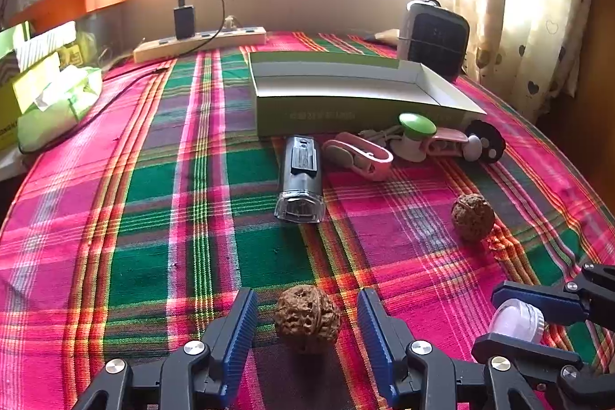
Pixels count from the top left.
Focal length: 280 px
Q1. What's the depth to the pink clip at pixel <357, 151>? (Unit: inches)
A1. roughly 7.3in

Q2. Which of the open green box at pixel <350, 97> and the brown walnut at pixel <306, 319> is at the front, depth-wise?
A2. the brown walnut

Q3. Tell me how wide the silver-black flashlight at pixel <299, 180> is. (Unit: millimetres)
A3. roughly 25mm

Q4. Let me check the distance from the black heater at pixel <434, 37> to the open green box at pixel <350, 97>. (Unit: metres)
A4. roughly 0.288m

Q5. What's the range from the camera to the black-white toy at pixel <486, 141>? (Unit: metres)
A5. roughly 0.220m

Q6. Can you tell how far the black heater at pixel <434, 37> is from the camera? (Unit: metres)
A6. roughly 0.328m

